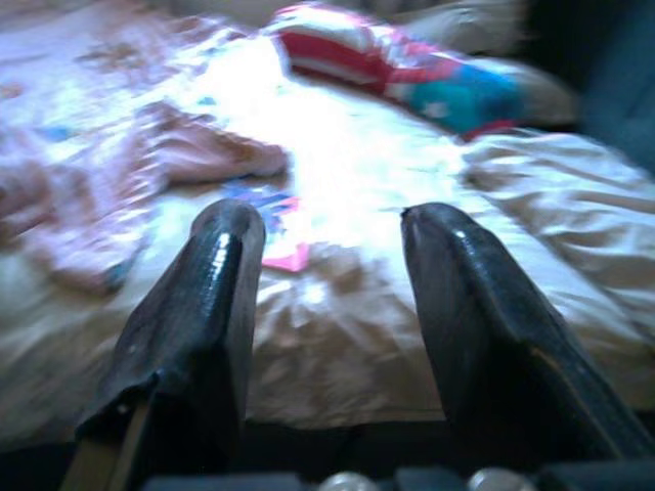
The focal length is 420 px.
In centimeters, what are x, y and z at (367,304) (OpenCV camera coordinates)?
(6.6, 9.9, 62.9)

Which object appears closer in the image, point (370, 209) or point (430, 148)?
point (370, 209)

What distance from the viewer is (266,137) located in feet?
3.13

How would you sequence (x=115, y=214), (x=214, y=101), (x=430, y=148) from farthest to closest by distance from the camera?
(x=430, y=148)
(x=214, y=101)
(x=115, y=214)

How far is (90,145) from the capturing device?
2.230 ft

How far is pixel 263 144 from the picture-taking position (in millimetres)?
811

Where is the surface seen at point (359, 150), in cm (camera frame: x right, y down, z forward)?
(9.0, -22.6, 105.9)

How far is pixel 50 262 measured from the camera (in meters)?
0.53

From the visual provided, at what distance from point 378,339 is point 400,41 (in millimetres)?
1045

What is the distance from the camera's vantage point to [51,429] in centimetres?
54.1

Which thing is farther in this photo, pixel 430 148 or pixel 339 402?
pixel 430 148

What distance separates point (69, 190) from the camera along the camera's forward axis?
587mm

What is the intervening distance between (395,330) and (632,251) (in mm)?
504

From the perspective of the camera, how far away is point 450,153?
1.15 m

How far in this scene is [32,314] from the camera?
19.35 inches

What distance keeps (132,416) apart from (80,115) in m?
0.94

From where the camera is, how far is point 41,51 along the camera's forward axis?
3.267ft

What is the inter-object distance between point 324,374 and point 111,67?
95.0cm

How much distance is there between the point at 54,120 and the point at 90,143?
18.0cm

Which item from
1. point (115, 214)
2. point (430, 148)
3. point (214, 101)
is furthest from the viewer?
point (430, 148)

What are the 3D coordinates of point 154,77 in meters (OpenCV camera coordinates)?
(-0.439, -0.418, 1.066)

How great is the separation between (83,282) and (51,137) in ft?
0.92

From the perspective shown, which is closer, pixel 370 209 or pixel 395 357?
pixel 395 357
